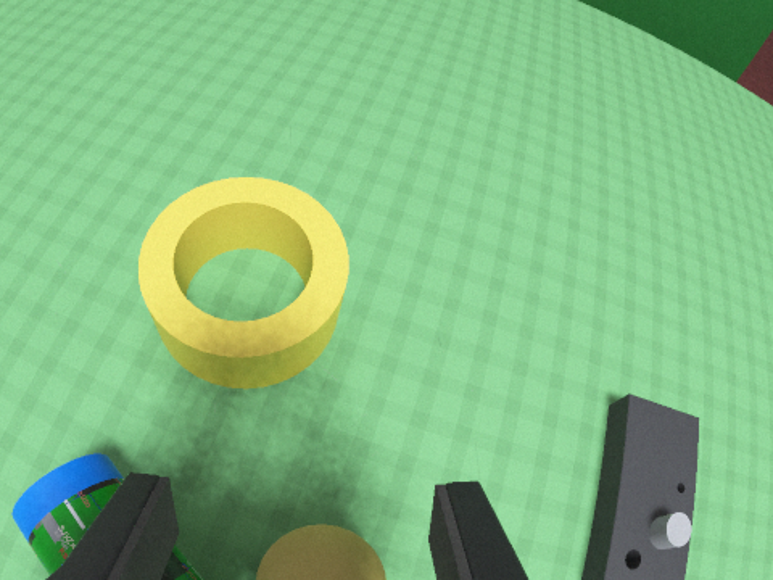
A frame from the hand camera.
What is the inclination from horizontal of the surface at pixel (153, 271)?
0°
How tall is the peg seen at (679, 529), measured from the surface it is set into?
16 mm
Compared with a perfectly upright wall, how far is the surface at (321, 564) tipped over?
68°
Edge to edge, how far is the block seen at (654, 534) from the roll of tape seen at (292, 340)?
188 mm
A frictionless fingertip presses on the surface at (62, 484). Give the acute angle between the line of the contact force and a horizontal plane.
74°
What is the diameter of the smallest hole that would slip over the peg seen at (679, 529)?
20 mm
